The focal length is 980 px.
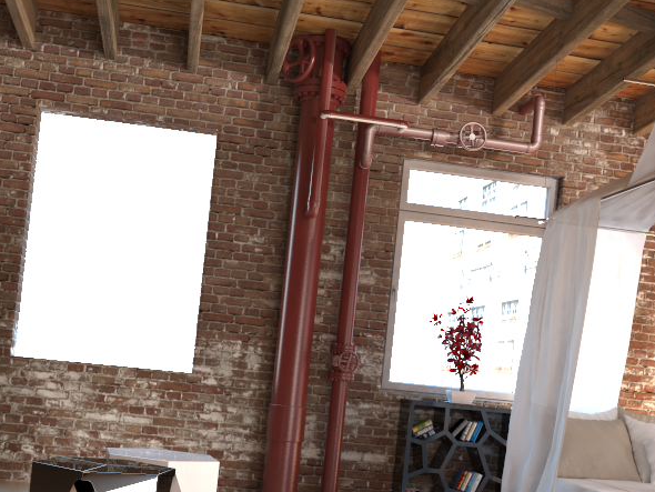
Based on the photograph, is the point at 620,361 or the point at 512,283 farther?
the point at 512,283

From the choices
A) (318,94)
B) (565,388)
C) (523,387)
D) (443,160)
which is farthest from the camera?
(443,160)

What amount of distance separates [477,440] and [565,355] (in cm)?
157

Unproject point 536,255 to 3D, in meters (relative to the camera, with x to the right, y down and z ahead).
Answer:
(1.65, 0.08, 7.74)

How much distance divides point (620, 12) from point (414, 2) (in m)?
1.30

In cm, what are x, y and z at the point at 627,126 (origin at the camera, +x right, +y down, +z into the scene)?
(237, -94, 789)

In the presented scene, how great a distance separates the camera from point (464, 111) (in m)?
7.68

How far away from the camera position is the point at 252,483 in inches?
279

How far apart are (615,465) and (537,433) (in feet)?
1.71

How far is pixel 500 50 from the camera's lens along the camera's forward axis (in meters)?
7.20

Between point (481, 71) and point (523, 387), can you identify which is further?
point (481, 71)

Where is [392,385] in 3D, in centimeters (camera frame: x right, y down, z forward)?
(50, 107, 742)

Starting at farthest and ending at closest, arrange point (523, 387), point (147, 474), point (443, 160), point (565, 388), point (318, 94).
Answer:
point (443, 160) > point (318, 94) > point (523, 387) > point (565, 388) > point (147, 474)

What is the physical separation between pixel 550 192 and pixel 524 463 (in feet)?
8.40

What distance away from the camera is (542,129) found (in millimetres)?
7354

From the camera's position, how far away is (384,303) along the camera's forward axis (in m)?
7.41

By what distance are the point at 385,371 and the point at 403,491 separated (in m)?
0.94

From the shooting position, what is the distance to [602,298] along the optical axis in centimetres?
633

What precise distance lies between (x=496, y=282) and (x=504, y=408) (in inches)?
39.0

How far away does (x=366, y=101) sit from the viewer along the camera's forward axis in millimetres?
7307

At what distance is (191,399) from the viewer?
709 centimetres

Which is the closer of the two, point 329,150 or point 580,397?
point 580,397

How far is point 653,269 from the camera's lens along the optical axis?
7790 mm
